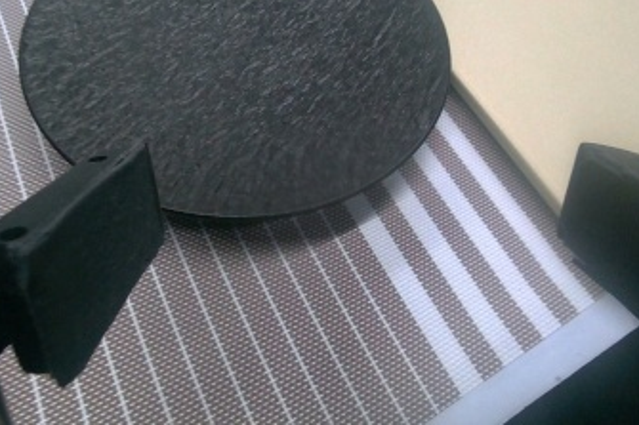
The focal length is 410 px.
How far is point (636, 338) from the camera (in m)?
0.19
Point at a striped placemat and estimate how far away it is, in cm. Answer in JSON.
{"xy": [338, 315], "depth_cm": 17.5}
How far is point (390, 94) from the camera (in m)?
0.21
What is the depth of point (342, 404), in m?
0.16
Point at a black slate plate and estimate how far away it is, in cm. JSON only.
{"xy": [267, 69], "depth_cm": 21.6}
